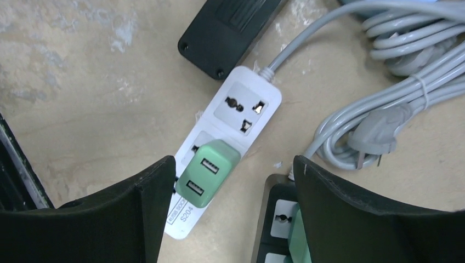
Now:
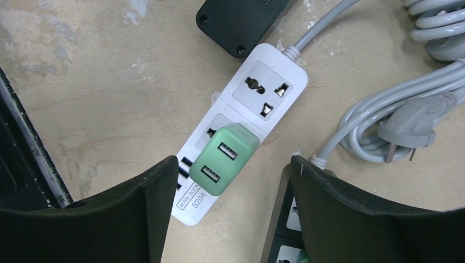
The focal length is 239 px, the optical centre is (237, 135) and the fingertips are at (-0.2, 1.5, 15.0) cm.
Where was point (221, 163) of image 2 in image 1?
[205, 177]
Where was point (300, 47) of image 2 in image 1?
[274, 67]
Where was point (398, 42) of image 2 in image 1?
[361, 60]
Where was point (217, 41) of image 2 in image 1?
[198, 65]
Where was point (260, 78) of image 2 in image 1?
[238, 97]
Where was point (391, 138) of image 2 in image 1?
[358, 147]
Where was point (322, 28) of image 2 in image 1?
[293, 50]
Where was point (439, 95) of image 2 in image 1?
[397, 107]
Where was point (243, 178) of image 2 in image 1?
[229, 191]
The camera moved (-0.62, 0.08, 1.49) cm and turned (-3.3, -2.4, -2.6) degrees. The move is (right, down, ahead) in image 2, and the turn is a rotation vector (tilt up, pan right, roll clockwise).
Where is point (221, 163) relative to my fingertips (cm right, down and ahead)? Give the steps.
Match in image 1: (205, 177)
Lens distortion: small
With the camera's turn undone = (205, 177) rotated by (3.3, 2.4, 2.6) degrees = (214, 162)
Parallax in x = 214 - 221 = -7 px, too small to triangulate
Depth by eye ≈ 14.2 cm
Right of the camera = (x - centre x) * depth / focal length = (221 - 237) * 14.2 / 239 = -1.0 cm
Down from the camera = (y - centre y) * depth / focal length = (163 - 135) * 14.2 / 239 = 1.7 cm
From the fingertips = (right, down, depth) - fingertips = (-1.0, 1.7, 14.2) - (-0.2, 1.5, 15.0) = (-0.8, 0.2, -0.8) cm
Between the fingers? yes
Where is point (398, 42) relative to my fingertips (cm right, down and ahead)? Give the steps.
Match in image 1: (361, 60)
Lens distortion: small
With the camera's turn undone = (361, 60) rotated by (3.3, 2.4, 2.6) degrees = (380, 49)
Parallax in x = 380 - 398 = -18 px
Pixels from centre = 380 - 237 = 143 px
Depth = (focal length * move right - pixels from centre * move ahead) / parallax = (239 * (-0.62) - 143 * 1.49) / (-18) = (-148.18 - 213.07) / (-18) = -361.25 / (-18) = 20.1 cm
Right of the camera ≈ 13.8 cm
Down from the camera ≈ -8.0 cm
From the fingertips = (right, down, depth) - fingertips = (13.8, -8.0, 20.1) - (-0.2, 1.5, 15.0) = (14.0, -9.5, 5.1) cm
Between the fingers? no
